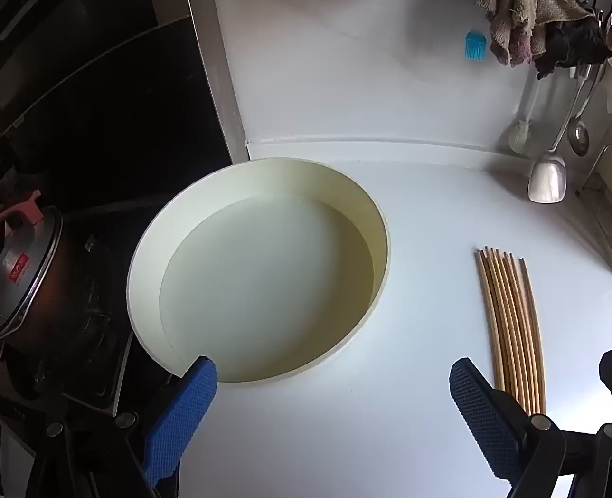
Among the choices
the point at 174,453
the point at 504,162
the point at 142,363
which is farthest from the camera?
the point at 504,162

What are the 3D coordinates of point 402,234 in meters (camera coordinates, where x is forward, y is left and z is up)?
(0.381, -0.130, 0.022)

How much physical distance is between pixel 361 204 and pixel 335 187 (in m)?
0.047

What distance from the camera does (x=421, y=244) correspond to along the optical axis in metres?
0.366

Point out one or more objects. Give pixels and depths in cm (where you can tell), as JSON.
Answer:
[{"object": "lidded pot", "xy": [25, 273]}, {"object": "round cream basin", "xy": [263, 269], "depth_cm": 33.8}]

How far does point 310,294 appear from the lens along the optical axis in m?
0.311

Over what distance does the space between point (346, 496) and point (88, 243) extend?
489mm

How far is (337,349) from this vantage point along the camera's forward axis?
0.214 meters

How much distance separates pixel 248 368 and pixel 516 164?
0.558 meters

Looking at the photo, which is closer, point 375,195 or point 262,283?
point 262,283

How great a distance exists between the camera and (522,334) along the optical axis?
0.265 metres

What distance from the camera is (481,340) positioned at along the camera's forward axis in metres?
0.275

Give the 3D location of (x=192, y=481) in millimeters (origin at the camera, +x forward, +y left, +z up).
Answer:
(215, 127, -233)

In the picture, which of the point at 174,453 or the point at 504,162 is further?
the point at 504,162

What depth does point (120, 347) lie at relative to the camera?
0.320 m

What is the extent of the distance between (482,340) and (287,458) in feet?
0.813

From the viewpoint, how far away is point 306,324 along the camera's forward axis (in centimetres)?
29.0

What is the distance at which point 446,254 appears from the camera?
352 mm
